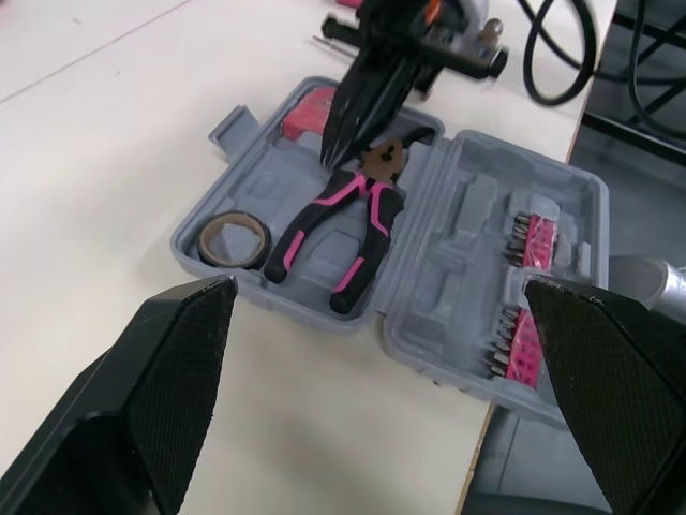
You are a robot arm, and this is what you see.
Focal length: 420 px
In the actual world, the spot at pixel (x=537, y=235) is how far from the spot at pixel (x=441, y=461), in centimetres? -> 15.7 centimetres
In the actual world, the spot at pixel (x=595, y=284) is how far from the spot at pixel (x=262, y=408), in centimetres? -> 21.0 centimetres
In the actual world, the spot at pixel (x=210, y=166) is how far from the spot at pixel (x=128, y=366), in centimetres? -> 25.6 centimetres
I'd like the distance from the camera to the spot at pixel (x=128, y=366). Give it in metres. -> 0.060 metres
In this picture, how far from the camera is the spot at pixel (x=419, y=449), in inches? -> 8.0 inches
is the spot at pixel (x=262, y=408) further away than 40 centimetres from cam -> nope
